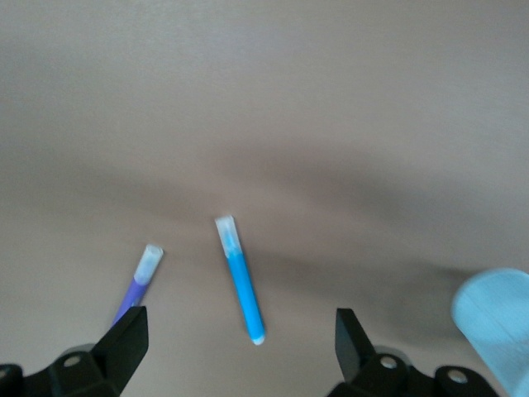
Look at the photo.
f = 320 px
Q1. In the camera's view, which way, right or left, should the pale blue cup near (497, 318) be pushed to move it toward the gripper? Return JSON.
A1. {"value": "left"}

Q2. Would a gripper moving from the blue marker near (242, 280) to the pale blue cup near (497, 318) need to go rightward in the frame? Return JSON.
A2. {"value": "yes"}

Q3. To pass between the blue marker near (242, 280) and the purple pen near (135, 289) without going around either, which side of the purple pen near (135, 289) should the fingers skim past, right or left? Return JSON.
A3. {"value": "right"}

